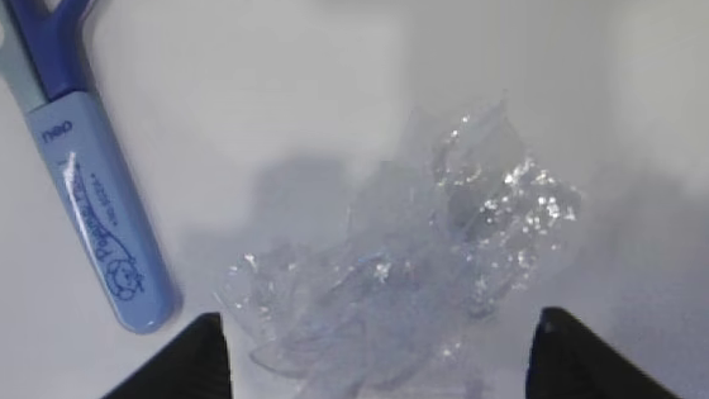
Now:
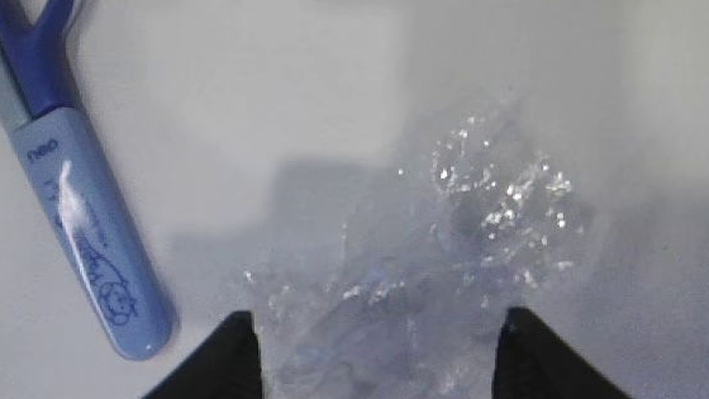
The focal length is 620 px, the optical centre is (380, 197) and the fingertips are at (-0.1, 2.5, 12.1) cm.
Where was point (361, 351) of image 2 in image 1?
[366, 320]
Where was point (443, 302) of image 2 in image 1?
[442, 279]
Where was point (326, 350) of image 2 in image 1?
[331, 319]
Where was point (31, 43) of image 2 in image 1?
[49, 29]
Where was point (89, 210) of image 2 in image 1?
[99, 190]
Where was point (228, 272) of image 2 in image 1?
[231, 256]
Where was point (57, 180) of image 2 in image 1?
[70, 160]
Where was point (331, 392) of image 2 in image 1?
[337, 356]
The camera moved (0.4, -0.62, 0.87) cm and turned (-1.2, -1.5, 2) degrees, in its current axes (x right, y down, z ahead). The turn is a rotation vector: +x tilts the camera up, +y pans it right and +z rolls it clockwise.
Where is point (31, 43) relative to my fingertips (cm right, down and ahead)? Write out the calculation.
Same point in image 1: (49, 29)
Lens distortion: small
Corrected for the turn = (49, 29) rotated by (1.2, 1.5, -2) degrees = (62, 29)
Shift in x = 62 − 31 = 31 px
Pixels from centre = 62 − 380 = -318 px
Depth = (focal length × move right − pixels from centre × move ahead) / shift = (620 × 0.4 − (-318) × 0.87) / 31 = (248 − (-276.66)) / 31 = 524.66 / 31 = 16.9 cm
Right of the camera = (x − centre x) × depth / focal length = (31 − 380) × 16.9 / 620 = -9.5 cm
Down from the camera = (y − centre y) × depth / focal length = (43 − 197) × 16.9 / 620 = -4.2 cm
From the fingertips = (right, down, depth) − fingertips = (-9.5, -4.2, 16.9) − (-0.1, 2.5, 12.1) = (-9.4, -6.7, 4.8) cm
Between the fingers? no
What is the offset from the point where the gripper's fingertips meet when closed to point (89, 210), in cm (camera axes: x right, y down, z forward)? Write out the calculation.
Same point in image 1: (99, 190)
Lens distortion: small
Corrected for the turn = (99, 190) rotated by (1.2, 1.5, -2) degrees = (118, 187)
Shift in x = 118 − 89 = 29 px
Pixels from centre = 118 − 380 = -262 px
Depth = (focal length × move right − pixels from centre × move ahead) / shift = (620 × 0.4 − (-262) × 0.87) / 29 = (248 − (-227.94)) / 29 = 475.94 / 29 = 16.4 cm
Right of the camera = (x − centre x) × depth / focal length = (89 − 380) × 16.4 / 620 = -7.7 cm
Down from the camera = (y − centre y) × depth / focal length = (210 − 197) × 16.4 / 620 = 0.3 cm
From the fingertips = (right, down, depth) − fingertips = (-7.7, 0.3, 16.4) − (-0.1, 2.5, 12.1) = (-7.6, -2.2, 4.3) cm
Between the fingers? no
